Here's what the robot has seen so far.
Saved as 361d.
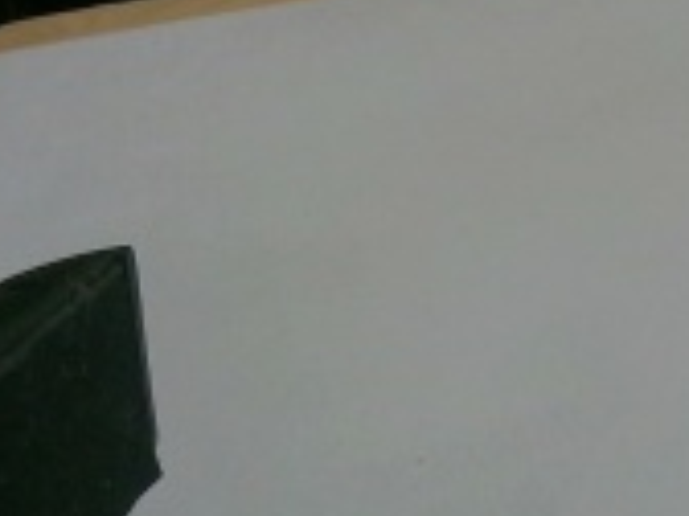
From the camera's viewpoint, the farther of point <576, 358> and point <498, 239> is point <498, 239>.
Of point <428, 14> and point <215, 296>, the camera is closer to point <215, 296>.
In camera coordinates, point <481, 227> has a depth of 10.4 inches.
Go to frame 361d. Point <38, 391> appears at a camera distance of 3.0 inches.
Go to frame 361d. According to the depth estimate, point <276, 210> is 11.3 inches from the camera.
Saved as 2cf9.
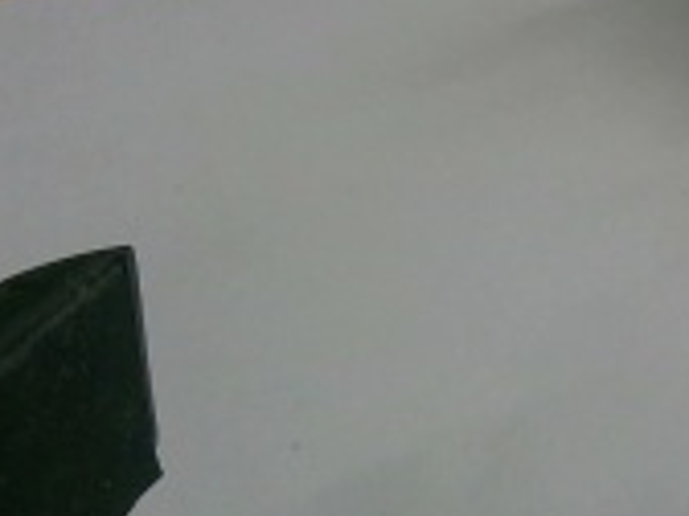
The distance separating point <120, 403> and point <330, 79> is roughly 8.6 inches.
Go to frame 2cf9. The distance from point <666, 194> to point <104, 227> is 6.0 inches.
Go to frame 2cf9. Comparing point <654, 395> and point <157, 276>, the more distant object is point <157, 276>.
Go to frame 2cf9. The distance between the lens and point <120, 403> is 3.6 inches.
